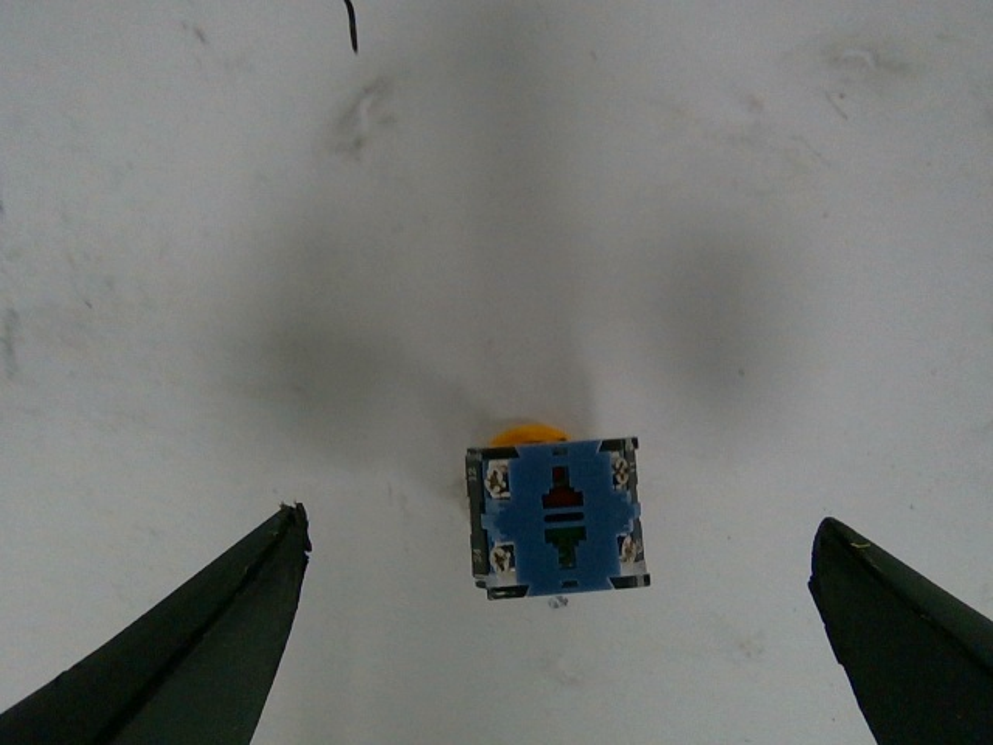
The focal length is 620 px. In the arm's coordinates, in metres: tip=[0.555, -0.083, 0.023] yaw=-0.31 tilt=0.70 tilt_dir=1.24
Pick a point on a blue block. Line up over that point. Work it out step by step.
Blue block: pixel (557, 517)
Spot straight below the gripper: (537, 508)
Gap right in the image ≈ 0.005 m
Gap up in the image ≈ -0.002 m
Image right, in the arm's axes = (cos(yaw), sin(yaw)) = (cos(-0.31), sin(-0.31)) = (0.952, -0.305)
Image up, in the arm's axes = (-sin(yaw), cos(yaw)) = (0.305, 0.952)
Move = gap right × image right + gap up × image up = 0.005 × (0.952, -0.305) + (-0.002) × (0.305, 0.952) = (0.004, -0.003) m
New position = tip + move = (0.555, -0.083) + (0.004, -0.003) = (0.559, -0.086) m
Length of the move = √(0.004² + (-0.003)²) = 0.005 m
Lined up to begin with (within 0.02 m)? 0.005 < 0.02, so yes
